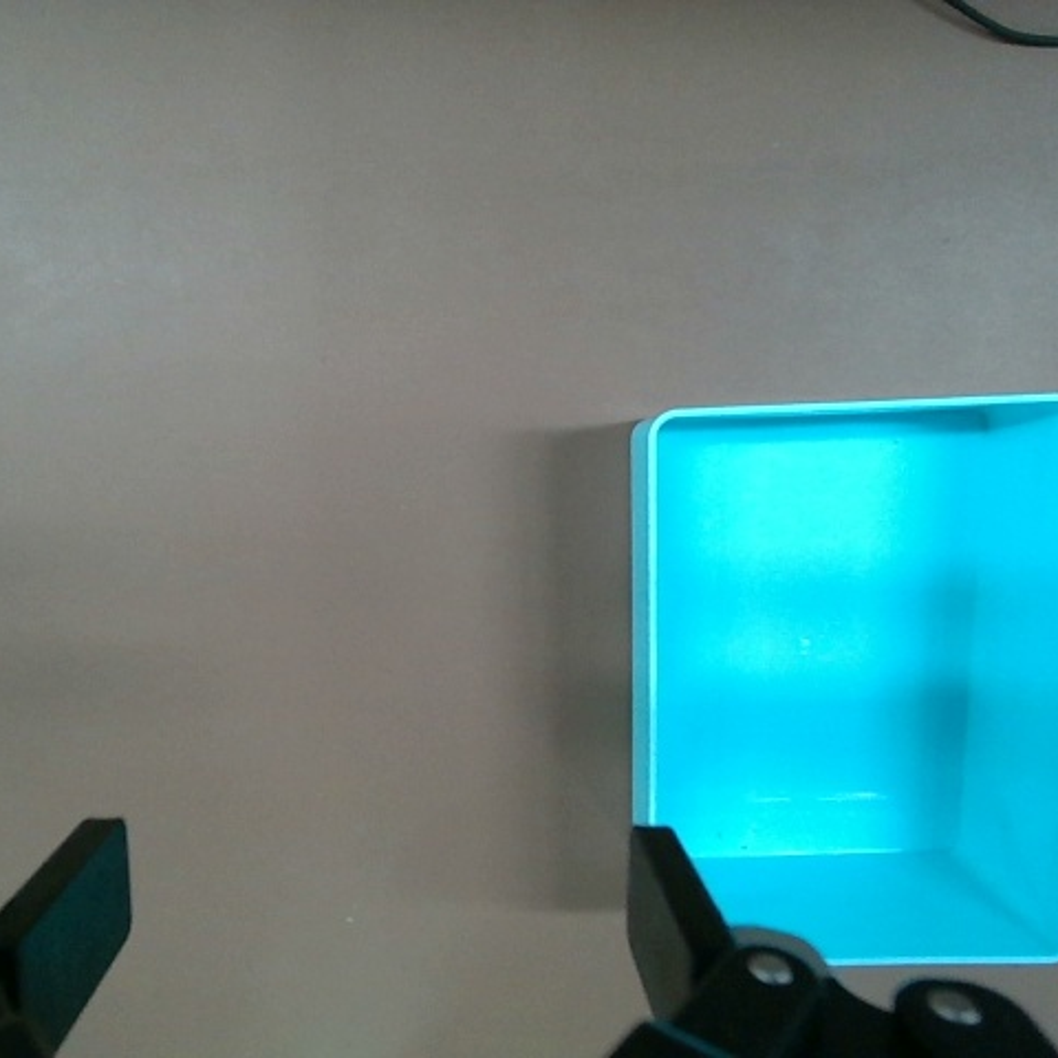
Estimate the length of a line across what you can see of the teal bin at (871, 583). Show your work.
Physical span ≈ 32.6 cm
Edge pixels: (879, 402), (879, 962)
Apparent span = 962 − 402 = 560 px
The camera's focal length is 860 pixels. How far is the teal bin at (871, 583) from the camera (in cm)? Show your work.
Distance = focal length × physical span / apparent span = 860 × 32.6 / 560 = 50.1 cm
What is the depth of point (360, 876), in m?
0.593
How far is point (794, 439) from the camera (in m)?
0.533
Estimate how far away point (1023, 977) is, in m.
0.590
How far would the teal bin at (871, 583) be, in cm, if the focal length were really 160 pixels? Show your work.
Distance = focal length × physical span / apparent span = 160 × 32.6 / 560 = 9.3 cm
